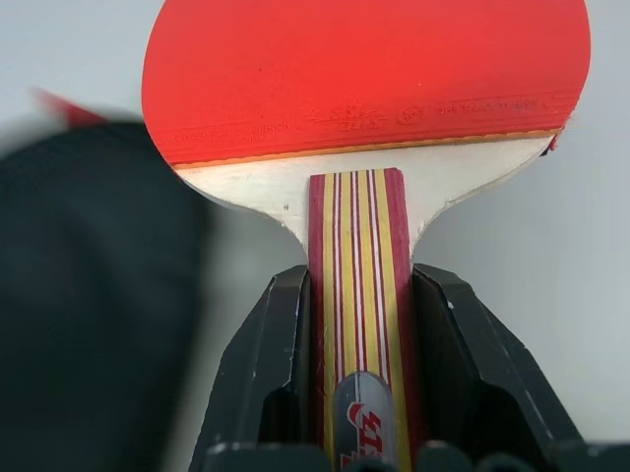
<question>So is the paddle @ (364, 119) further from the camera than 20 cm, would you say?</question>
<answer>Nope.</answer>
<question>in the picture how much farther away the point at (516, 63) is than the point at (343, 364)</question>
<answer>Roughly 2.9 cm.</answer>
<question>Is the point at (228, 359) less than 10 cm from the camera?</question>
<answer>Yep.</answer>
<question>What is the depth value of the point at (375, 86)?</question>
<answer>Roughly 11.4 cm.</answer>
<question>Would you say the point at (312, 251) sits under 6 cm away from the camera?</question>
<answer>Nope.</answer>
<question>Report the depth value at the point at (346, 158).</question>
<answer>Roughly 11.1 cm.</answer>
<question>Depth to the point at (220, 37), please.</question>
<answer>Roughly 12.1 cm.</answer>
<question>If you measured straight from the point at (516, 63) to the paddle @ (364, 119) with a ruler, what would you get?</question>
<answer>Roughly 4.5 cm.</answer>
